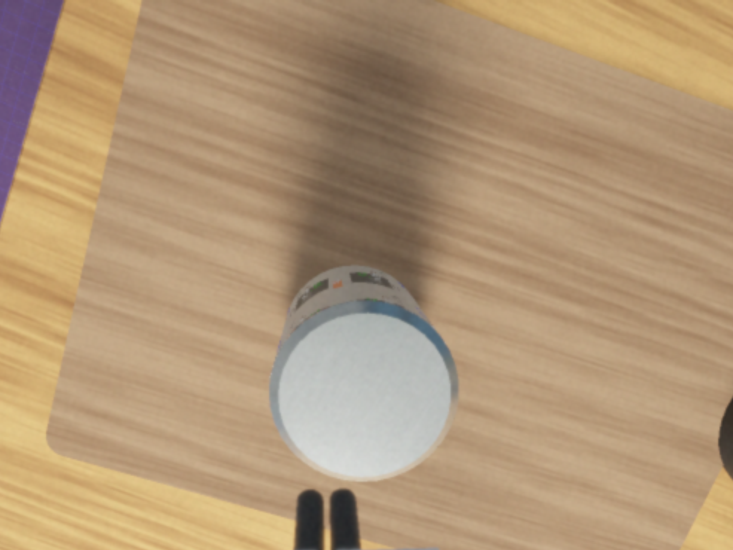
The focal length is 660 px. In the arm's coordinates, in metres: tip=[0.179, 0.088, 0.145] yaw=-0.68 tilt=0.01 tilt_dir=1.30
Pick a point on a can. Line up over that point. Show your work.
Can: at (362, 378)
Where the gripper would land: (326, 361)
Offset right in the image ≈ 0.013 m
Offset up in the image ≈ -0.007 m
Image right, in the arm's axes = (cos(yaw), sin(yaw)) = (cos(-0.68), sin(-0.68)) = (0.778, -0.629)
Image up, in the arm's axes = (-sin(yaw), cos(yaw)) = (0.629, 0.778)
Move = offset right * image right + offset up * image up = 0.013 * (0.778, -0.629) + (-0.007) * (0.629, 0.778) = (0.006, -0.014) m
New position = tip + move = (0.179, 0.088) + (0.006, -0.014) = (0.185, 0.074) m
Length of the move = sqrt(0.006^2 + (-0.014)^2) = 0.015 m
Lined up before the move (within 0.02 m)? 0.015 < 0.02, so yes
